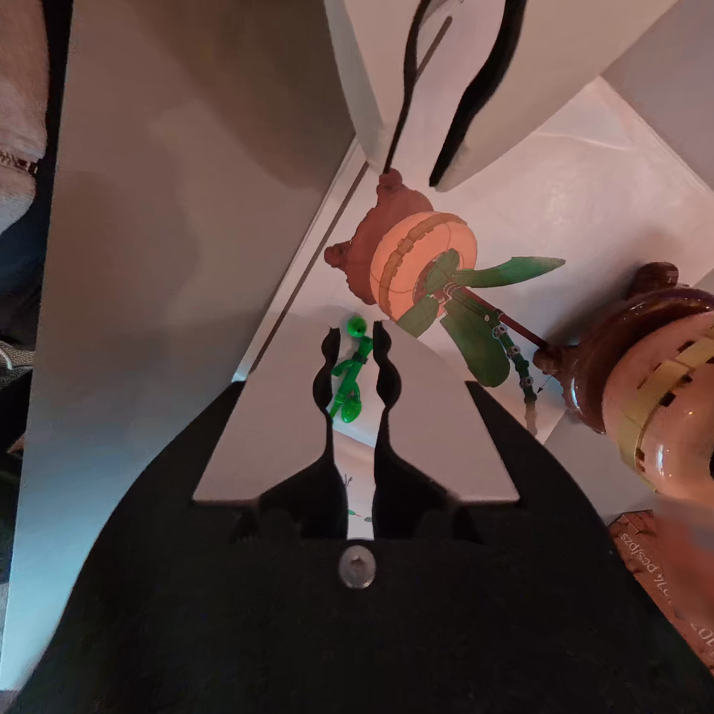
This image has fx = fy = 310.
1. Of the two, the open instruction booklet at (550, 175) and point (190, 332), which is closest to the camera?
the open instruction booklet at (550, 175)
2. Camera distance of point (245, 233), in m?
0.138 metres
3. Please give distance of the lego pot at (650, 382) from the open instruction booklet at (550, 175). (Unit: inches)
3.7 inches
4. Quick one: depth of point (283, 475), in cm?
6.7 centimetres
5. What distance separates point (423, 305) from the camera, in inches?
6.1 inches
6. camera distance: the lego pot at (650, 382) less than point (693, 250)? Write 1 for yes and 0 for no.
1
